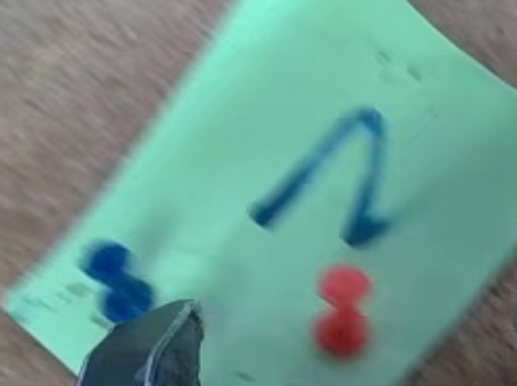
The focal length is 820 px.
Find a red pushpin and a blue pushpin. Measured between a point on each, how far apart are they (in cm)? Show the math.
Red pushpin: at (338, 310), depth: about 10.9 cm
Blue pushpin: at (114, 275), depth: about 11.4 cm
Difference across the image: about 3.1 cm
Depth difference = 11.4 - 10.9 = 0.5 cm
Straight-line distance = sqrt(difference across the image^2 + depth difference^2) = sqrt(3.1^2 + 0.5^2) = 3.1 cm
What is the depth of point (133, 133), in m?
0.126
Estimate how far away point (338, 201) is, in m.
0.116
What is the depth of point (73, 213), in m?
0.120
